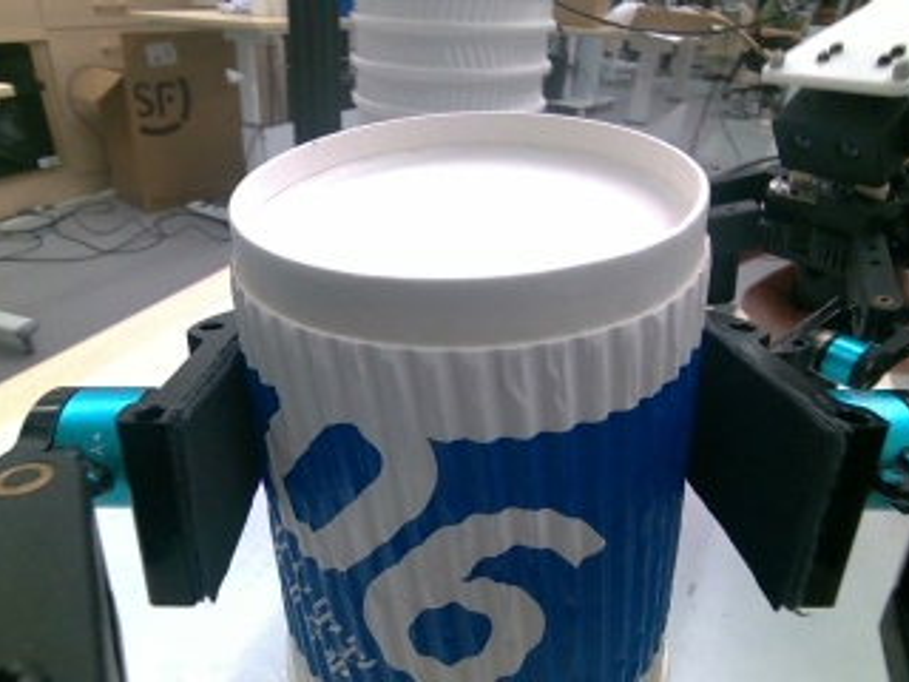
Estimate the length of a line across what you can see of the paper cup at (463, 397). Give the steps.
Real size ≈ 5.8 cm
Endpoints: (257, 397), (691, 397)
Apparent size = 691 - 257 = 434 px
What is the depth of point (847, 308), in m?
0.208
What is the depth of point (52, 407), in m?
0.083
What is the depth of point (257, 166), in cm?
223.4
